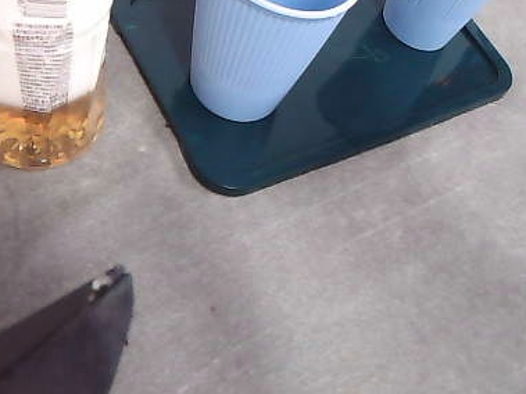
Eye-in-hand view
forward gap from the gripper tips along the approach axis to the tray at x=371, y=90: 31 centimetres
